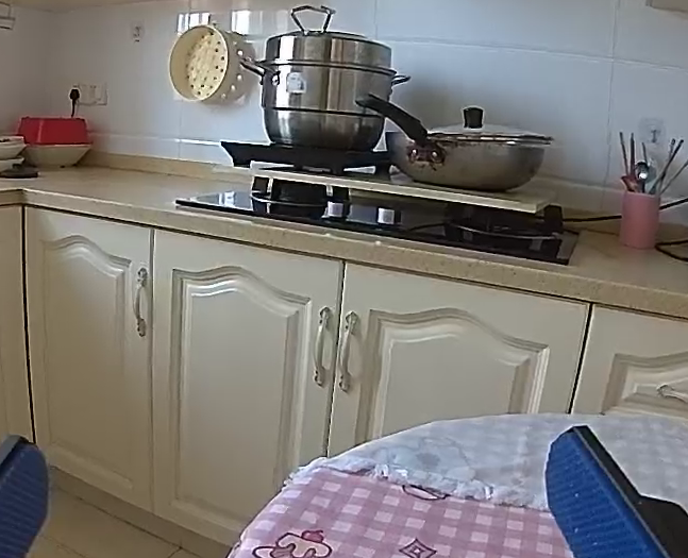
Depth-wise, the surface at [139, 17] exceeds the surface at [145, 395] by 0.52 meters.
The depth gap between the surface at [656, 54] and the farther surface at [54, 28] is 0.68 meters.
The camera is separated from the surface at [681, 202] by 1.34 meters.
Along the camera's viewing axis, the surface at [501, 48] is 1.45 meters out.
